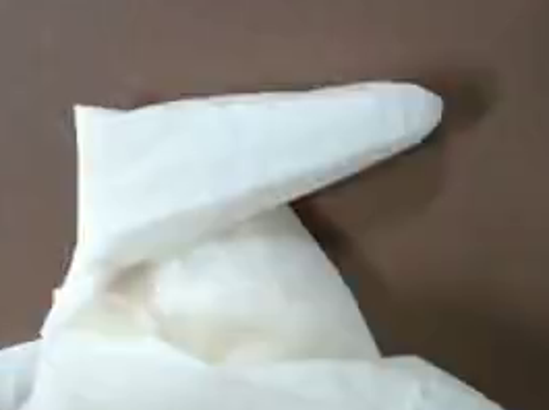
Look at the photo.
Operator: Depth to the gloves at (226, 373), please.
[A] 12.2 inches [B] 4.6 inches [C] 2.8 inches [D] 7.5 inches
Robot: [B] 4.6 inches
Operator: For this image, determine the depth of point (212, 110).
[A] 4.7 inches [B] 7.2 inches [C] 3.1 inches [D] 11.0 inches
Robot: [A] 4.7 inches
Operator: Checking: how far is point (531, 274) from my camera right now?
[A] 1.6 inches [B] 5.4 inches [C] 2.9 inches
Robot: [B] 5.4 inches
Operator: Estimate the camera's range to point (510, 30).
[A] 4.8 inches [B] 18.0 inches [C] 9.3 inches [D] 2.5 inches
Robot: [A] 4.8 inches
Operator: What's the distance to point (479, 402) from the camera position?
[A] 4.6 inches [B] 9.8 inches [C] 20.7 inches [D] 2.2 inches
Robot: [A] 4.6 inches
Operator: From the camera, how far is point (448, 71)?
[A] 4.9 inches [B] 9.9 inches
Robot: [A] 4.9 inches
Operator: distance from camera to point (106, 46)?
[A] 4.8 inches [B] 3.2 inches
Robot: [A] 4.8 inches
